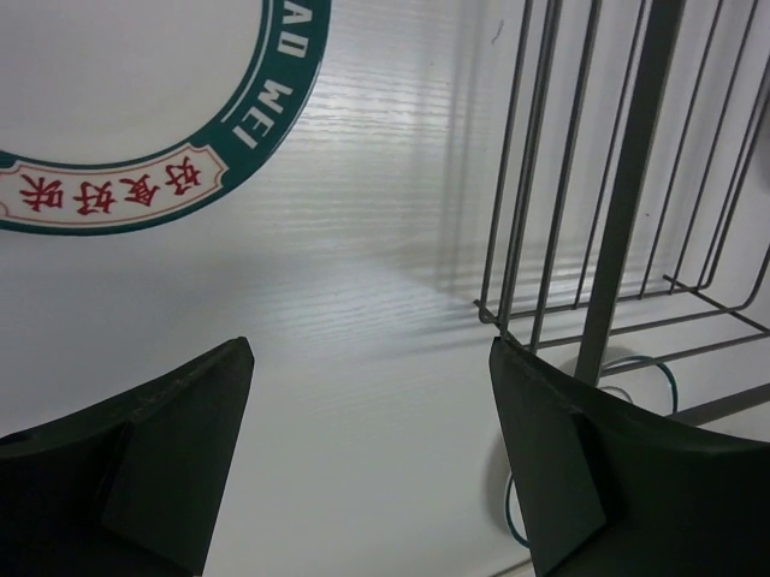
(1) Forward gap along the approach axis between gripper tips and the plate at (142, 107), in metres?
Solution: It's 0.083 metres.
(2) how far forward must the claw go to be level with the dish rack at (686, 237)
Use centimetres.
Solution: Approx. 16.2 centimetres.
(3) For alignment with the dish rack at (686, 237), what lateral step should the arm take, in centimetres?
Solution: About 22.2 centimetres to the right, I think.
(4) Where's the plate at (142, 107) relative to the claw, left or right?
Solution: Left.
